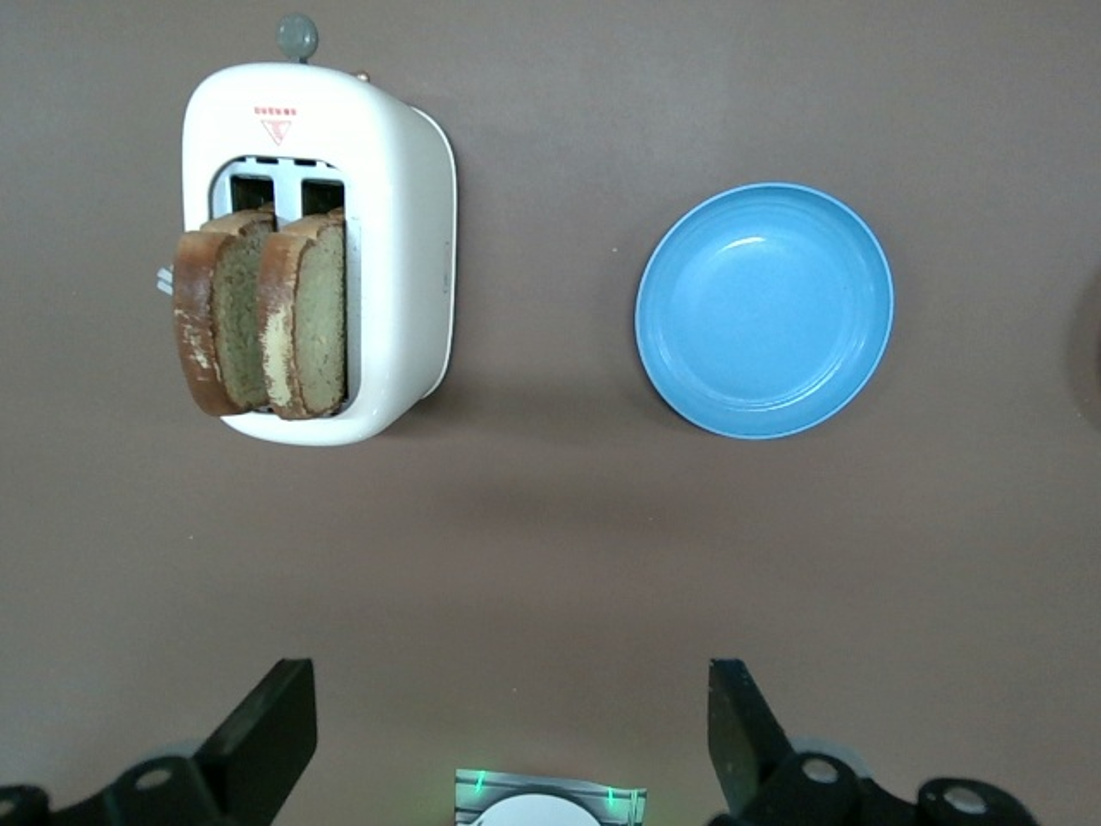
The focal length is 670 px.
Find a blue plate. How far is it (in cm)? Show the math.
Position in the image: (766, 293)
Opposite edges: (637, 310), (891, 310)
Size in pixels = 891 - 637 = 254 px
Actual size ~ 19.6 cm
Distance = focal length * actual size / size in pixels = 670 * 19.6 / 254 = 51.7 cm
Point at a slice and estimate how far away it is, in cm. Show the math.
Position in the image: (300, 293)
Opposite edges: (301, 219), (301, 419)
Size in pixels = 419 - 219 = 200 px
Actual size ~ 10.5 cm
Distance = focal length * actual size / size in pixels = 670 * 10.5 / 200 = 35.2 cm
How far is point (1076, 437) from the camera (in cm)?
55.1
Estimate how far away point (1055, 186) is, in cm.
50.1
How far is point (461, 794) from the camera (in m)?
0.687
